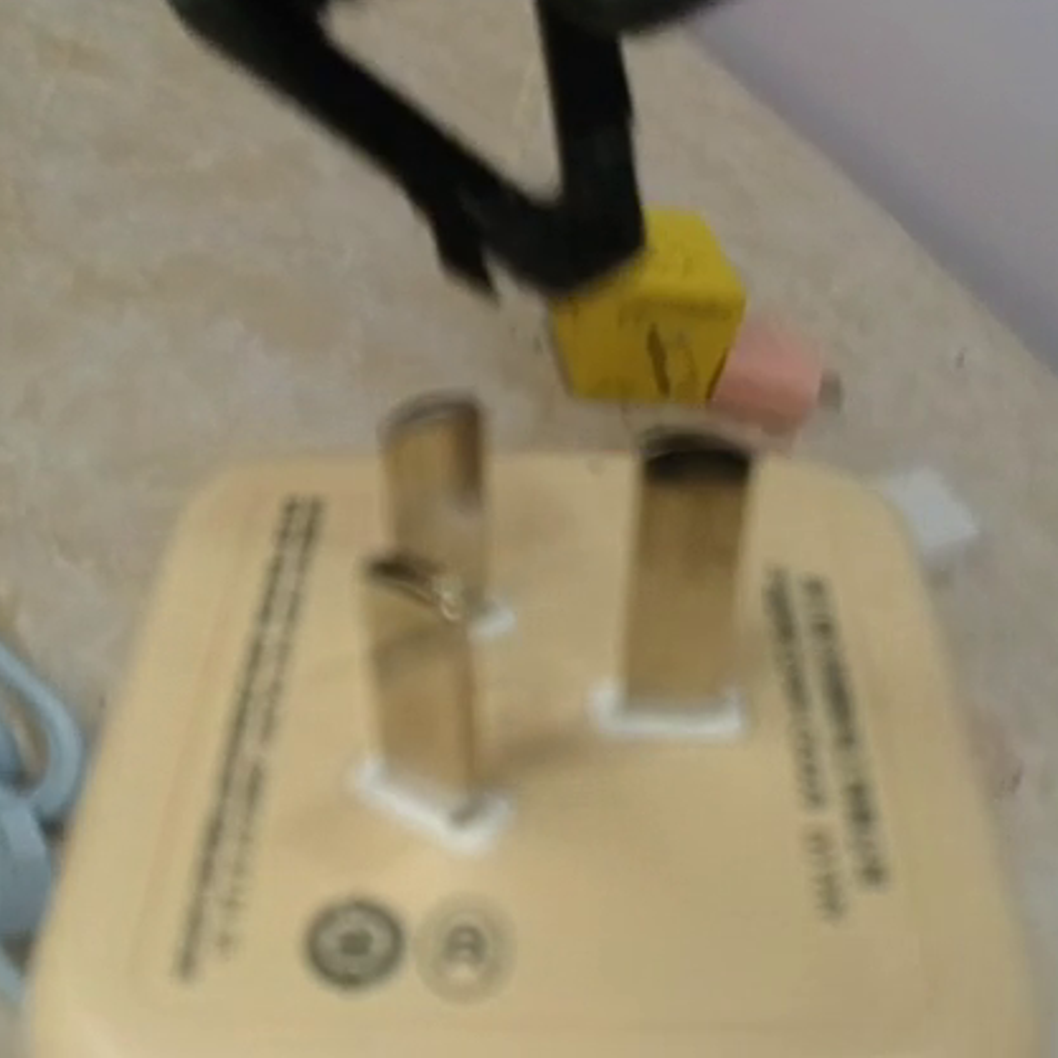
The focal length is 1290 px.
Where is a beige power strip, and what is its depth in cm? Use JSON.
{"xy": [775, 886], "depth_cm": 6.8}
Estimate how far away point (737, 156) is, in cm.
72.2
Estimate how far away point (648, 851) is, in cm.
6.9
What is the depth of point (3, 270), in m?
0.505
